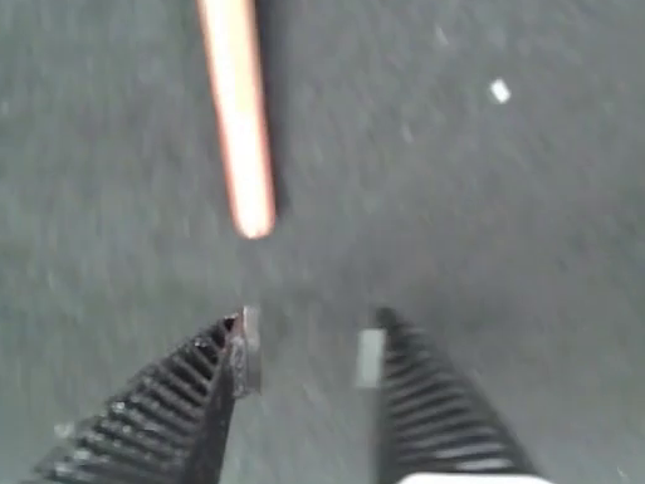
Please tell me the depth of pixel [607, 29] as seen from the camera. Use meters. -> 0.117 meters
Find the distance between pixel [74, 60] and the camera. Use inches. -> 4.4 inches
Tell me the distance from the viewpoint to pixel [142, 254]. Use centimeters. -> 13.3 centimeters
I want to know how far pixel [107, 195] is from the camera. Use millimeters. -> 126 millimeters
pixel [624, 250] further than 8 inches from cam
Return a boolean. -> false
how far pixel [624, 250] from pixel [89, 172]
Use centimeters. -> 12.7 centimeters
